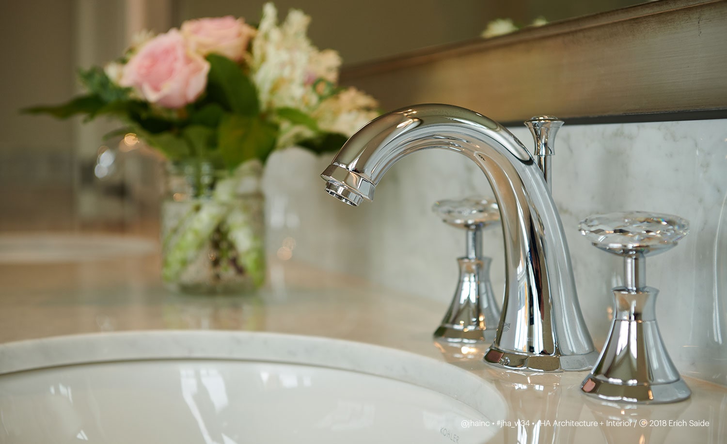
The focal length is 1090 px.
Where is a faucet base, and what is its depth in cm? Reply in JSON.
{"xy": [541, 360], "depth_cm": 63.5}
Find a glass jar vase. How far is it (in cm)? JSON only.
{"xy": [213, 229], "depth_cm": 87.6}
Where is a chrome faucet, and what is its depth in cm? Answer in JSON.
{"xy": [522, 217], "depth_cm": 63.2}
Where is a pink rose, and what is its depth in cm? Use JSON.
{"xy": [166, 71], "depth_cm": 81.2}
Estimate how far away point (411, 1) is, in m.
0.917
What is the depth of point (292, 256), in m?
1.169
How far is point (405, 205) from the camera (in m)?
0.913
